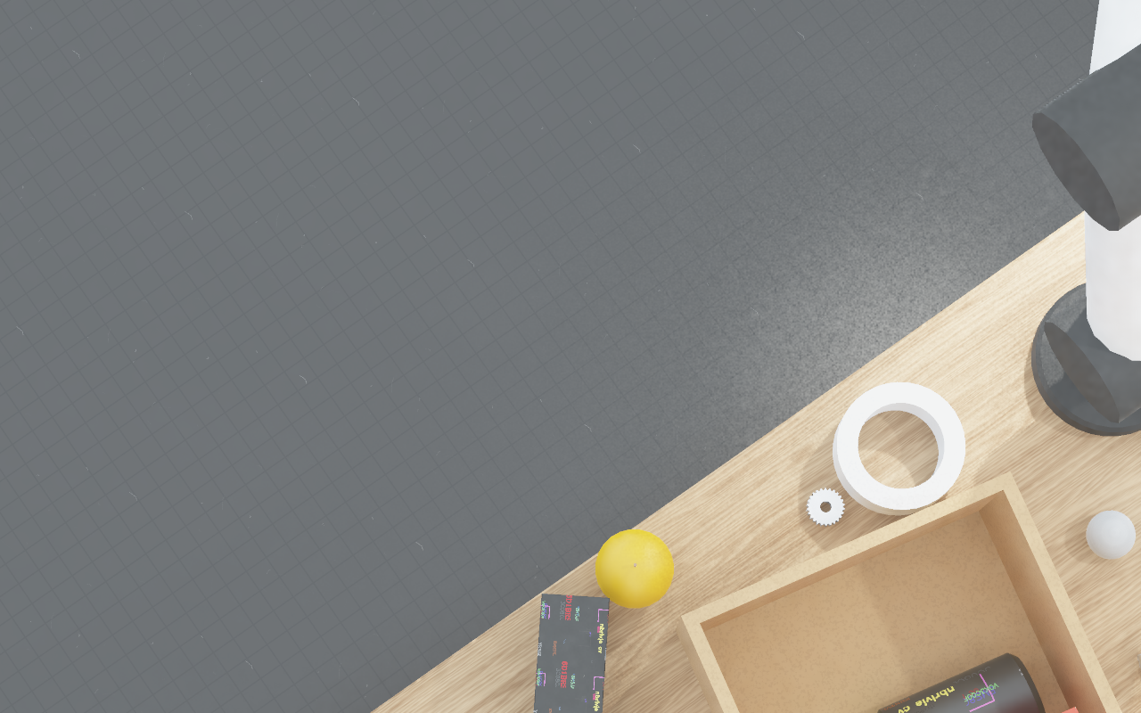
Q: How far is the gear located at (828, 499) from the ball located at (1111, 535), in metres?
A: 0.25 metres.
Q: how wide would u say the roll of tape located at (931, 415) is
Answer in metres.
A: 0.12 metres.
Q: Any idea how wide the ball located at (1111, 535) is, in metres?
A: 0.04 metres.
